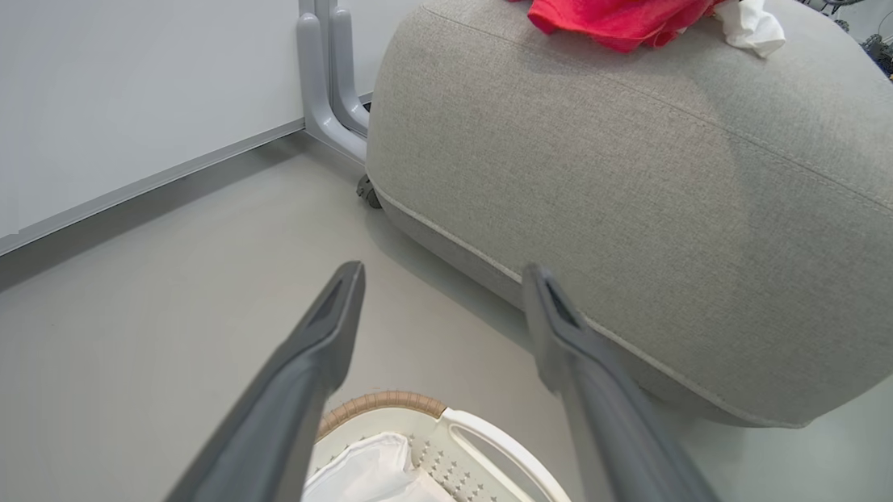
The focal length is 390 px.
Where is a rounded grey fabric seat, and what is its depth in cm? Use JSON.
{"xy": [713, 178], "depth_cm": 29.1}
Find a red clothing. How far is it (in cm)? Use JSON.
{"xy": [630, 10], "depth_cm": 31.0}
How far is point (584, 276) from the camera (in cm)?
38.2
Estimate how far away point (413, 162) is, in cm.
43.8
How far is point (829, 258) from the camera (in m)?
0.270
